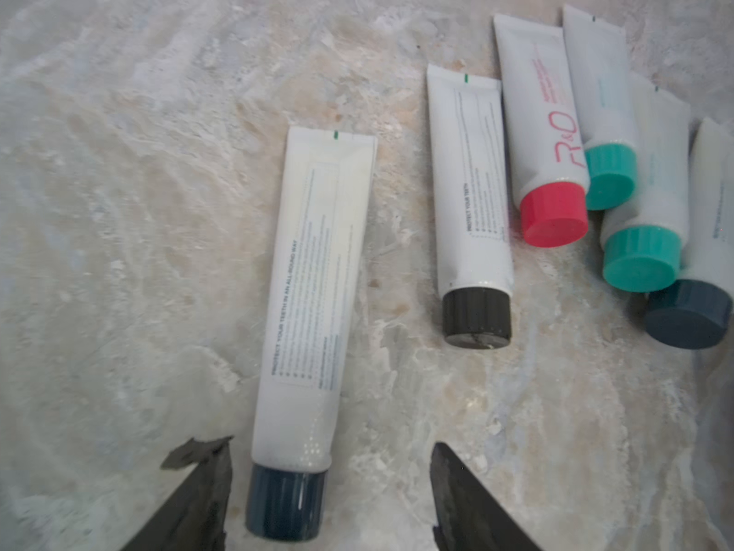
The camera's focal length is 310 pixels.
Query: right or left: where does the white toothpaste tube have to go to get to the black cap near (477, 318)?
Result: Right
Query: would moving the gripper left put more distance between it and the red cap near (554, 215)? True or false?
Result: True
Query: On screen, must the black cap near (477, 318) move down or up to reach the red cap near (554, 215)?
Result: Up
